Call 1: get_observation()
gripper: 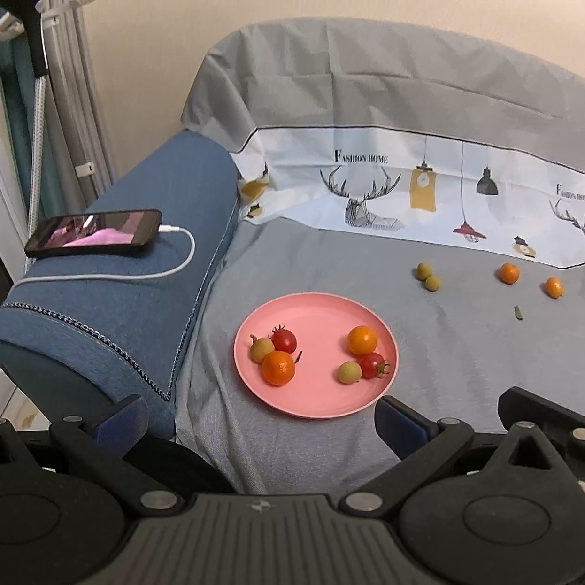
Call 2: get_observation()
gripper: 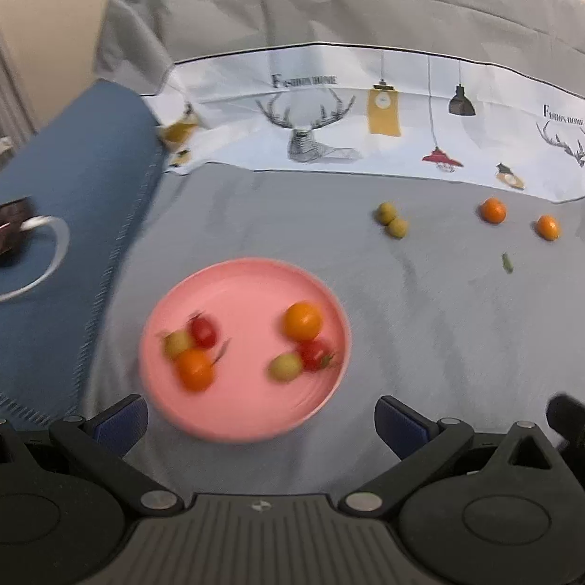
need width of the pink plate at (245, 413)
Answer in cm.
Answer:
approx. 19.8cm
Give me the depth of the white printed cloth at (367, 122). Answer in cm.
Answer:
approx. 56.2cm
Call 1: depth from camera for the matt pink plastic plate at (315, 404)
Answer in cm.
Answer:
approx. 37.6cm
